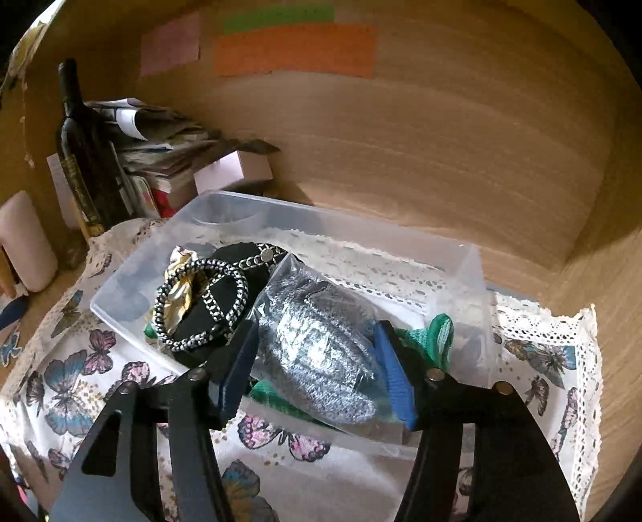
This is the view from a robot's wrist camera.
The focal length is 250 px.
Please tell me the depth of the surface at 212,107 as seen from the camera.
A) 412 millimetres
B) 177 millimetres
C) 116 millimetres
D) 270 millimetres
D)
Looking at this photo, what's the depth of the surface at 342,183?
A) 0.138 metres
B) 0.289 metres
B)
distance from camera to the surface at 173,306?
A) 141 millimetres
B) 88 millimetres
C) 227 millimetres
A)
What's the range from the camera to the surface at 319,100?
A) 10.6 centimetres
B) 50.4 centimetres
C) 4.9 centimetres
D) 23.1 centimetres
D)
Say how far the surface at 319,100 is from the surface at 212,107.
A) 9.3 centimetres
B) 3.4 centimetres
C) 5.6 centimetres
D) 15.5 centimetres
D)
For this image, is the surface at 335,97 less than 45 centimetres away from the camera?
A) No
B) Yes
B)
